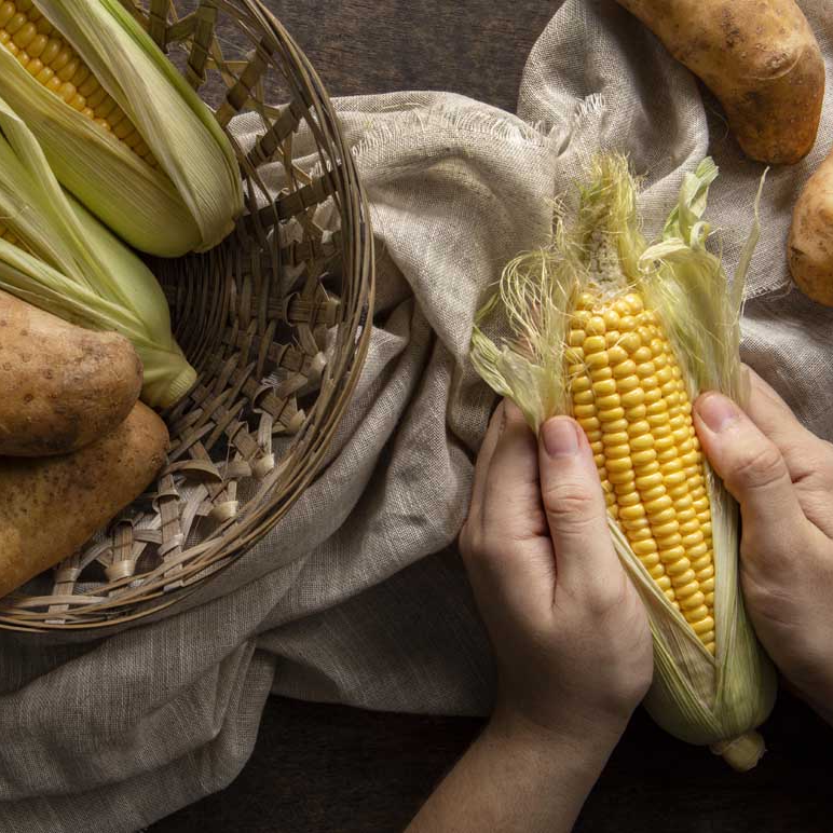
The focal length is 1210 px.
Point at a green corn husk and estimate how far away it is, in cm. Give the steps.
Position in the image: (704, 363)
Endpoints: (595, 166), (735, 767)
Apparent size = sqrt((735 - 595)^2 + (767 - 166)^2) = 617 px
Actual size: about 25.2 cm
Depth = focal length * actual size / apparent size = 1210 * 25.2 / 617 = 49.4 cm
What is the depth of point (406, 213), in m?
0.52
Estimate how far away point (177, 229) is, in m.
0.51
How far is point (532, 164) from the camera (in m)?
0.51
